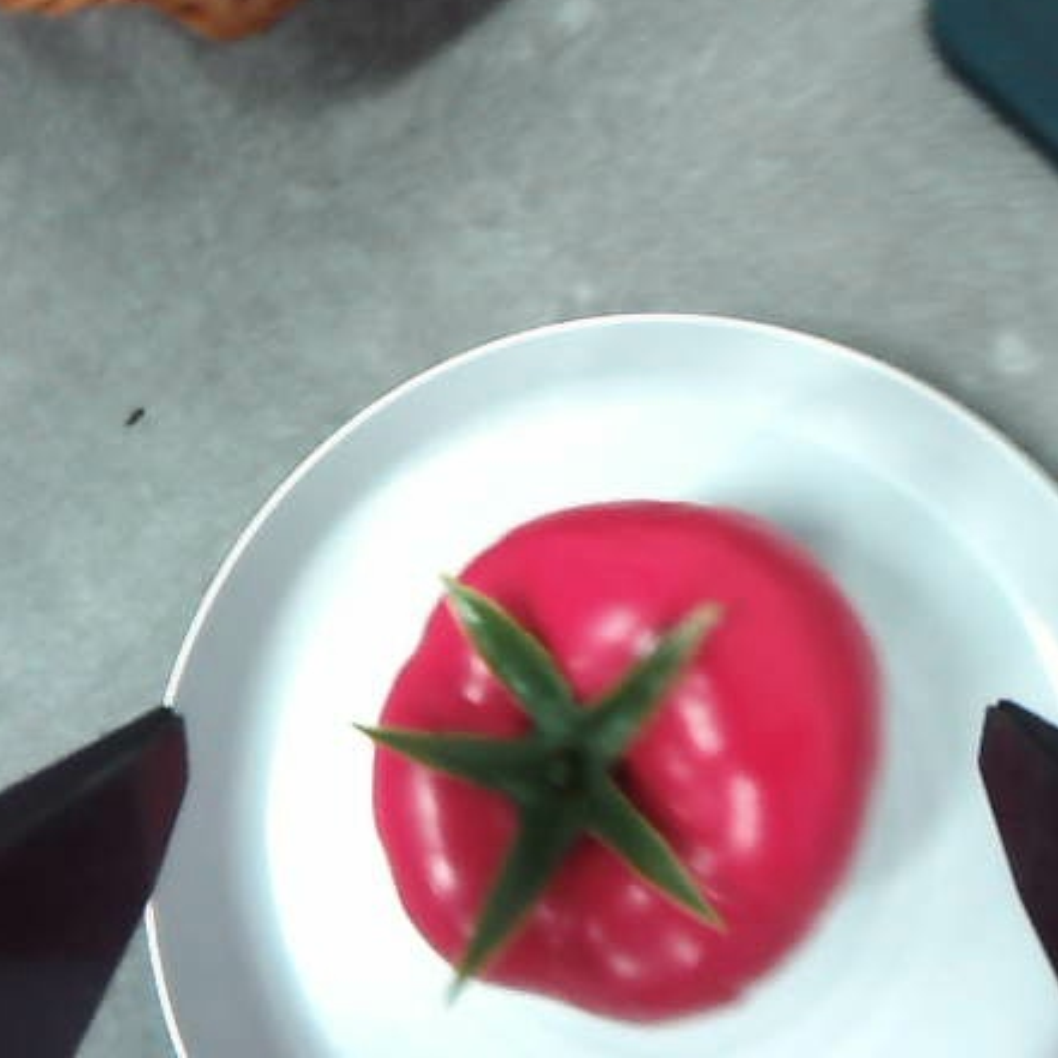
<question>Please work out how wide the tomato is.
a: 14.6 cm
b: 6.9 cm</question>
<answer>b</answer>
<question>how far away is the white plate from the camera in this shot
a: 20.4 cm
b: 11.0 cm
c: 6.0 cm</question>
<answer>a</answer>
